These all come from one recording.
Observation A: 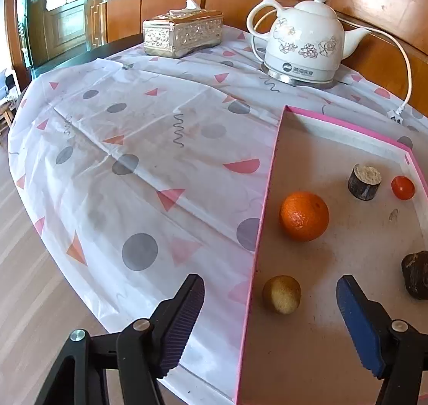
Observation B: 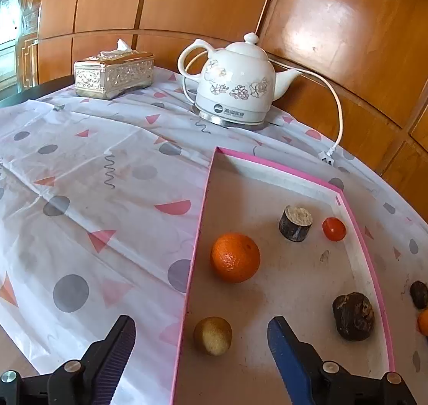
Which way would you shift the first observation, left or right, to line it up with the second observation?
left

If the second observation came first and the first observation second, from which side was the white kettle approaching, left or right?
left

